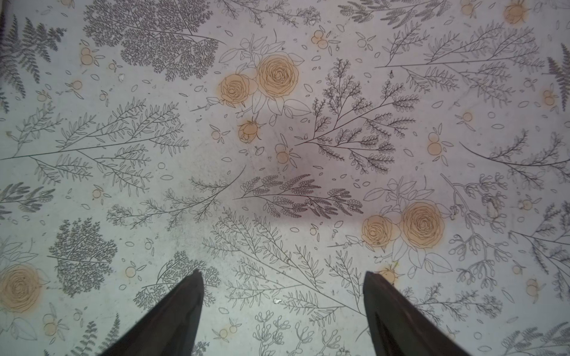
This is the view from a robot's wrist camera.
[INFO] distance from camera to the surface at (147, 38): 19 centimetres
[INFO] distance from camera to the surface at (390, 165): 18 centimetres
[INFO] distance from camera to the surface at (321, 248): 18 centimetres
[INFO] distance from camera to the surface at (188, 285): 9 centimetres
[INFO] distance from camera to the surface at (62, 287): 18 centimetres
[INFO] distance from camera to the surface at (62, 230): 18 centimetres
